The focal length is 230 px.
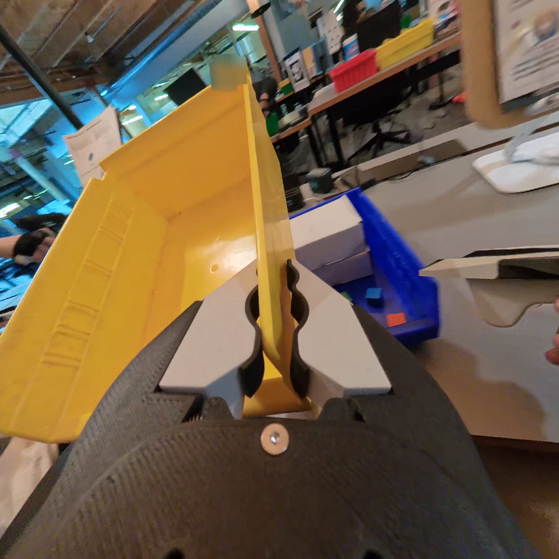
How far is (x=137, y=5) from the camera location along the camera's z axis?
4.83 m

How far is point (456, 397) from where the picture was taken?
25.1 centimetres

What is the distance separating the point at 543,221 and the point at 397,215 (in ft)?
0.70

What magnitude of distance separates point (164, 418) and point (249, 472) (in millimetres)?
25

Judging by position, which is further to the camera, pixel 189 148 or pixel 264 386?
pixel 189 148

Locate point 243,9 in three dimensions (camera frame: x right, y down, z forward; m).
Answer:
(-0.740, -5.600, 4.863)

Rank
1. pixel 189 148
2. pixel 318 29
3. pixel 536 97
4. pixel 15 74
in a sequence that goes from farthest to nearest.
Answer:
1. pixel 15 74
2. pixel 318 29
3. pixel 536 97
4. pixel 189 148

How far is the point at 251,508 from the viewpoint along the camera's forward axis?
0.04 m

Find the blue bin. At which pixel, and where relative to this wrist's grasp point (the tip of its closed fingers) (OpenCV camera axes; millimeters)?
(402, 272), offset (167, 5, 166)

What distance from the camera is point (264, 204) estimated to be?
0.13 metres

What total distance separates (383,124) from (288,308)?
3.78 meters

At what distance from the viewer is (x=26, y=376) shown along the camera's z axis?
169 mm

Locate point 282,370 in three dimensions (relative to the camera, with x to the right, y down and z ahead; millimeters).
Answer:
(1, 38, 99)

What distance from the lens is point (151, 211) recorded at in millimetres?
323

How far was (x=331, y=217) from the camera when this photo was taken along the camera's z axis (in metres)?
0.40

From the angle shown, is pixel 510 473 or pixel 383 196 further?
pixel 383 196

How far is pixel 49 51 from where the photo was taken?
4714mm

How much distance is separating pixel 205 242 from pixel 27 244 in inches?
31.39
